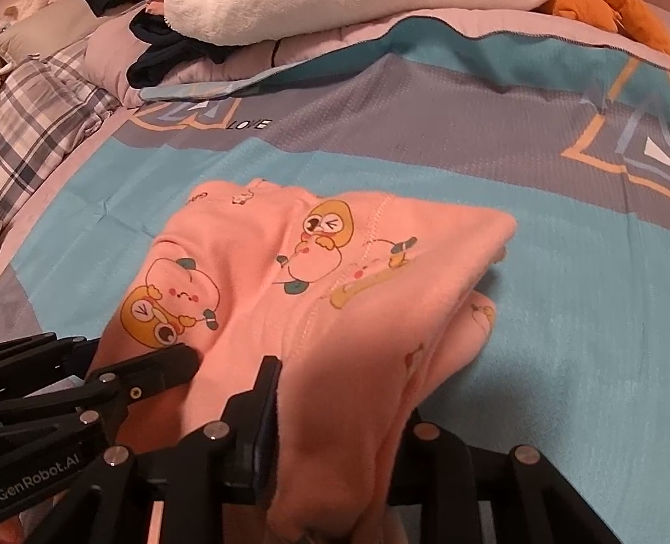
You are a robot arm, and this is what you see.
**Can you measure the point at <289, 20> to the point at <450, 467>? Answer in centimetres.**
43.3 centimetres.

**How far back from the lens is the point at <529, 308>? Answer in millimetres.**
142 millimetres.

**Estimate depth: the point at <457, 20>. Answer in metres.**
0.248 metres.

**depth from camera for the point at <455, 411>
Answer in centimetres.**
12.4 centimetres.

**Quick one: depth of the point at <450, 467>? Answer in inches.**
2.5 inches.

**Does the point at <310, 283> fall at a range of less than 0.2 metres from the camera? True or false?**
True.

